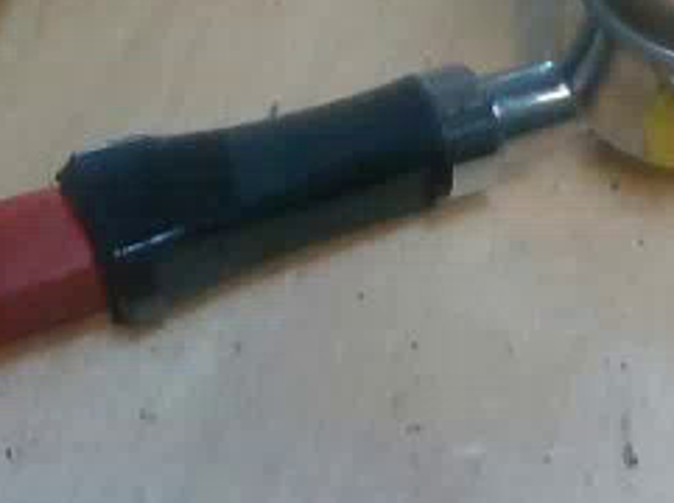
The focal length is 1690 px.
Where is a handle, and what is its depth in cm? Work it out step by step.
Pixel: (188, 210)
Edges: (92, 246), (475, 89)
Size in pixels = √((475 − 92)² + (246 − 89)²) = 414 px
Real size ≈ 8.0 cm
Depth = focal length × real size / size in pixels = 1690 × 8.0 / 414 = 32.7 cm
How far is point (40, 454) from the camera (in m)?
0.316
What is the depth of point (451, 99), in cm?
32.9
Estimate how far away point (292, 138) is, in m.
0.320
